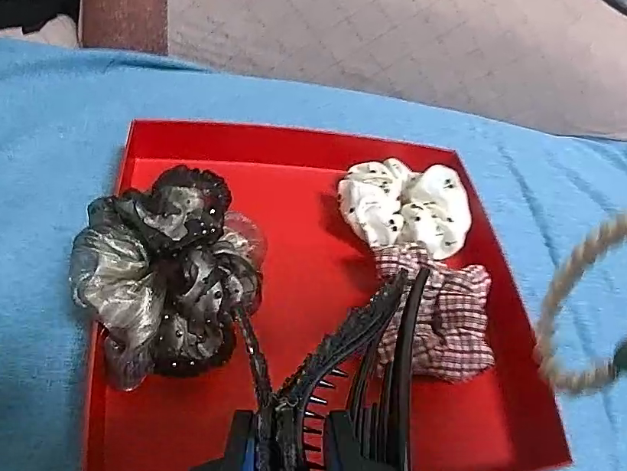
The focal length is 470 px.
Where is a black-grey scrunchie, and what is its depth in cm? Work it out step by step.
Position in the image: (164, 282)
Endpoints: (132, 189), (208, 370)
Apparent span = √((208 − 132)² + (370 − 189)²) = 196 px
True span ≈ 9.2 cm
Distance from the camera = focal length × true span ÷ apparent span = 470 × 9.2 ÷ 196 = 22.1 cm
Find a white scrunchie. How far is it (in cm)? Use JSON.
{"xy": [408, 206], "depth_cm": 27.4}
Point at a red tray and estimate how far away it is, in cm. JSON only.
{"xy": [160, 459], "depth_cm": 20.2}
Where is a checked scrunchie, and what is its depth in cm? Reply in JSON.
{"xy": [443, 321], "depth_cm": 24.7}
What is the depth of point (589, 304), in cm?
31.8
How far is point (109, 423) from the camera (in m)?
0.21
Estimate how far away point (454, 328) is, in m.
0.24
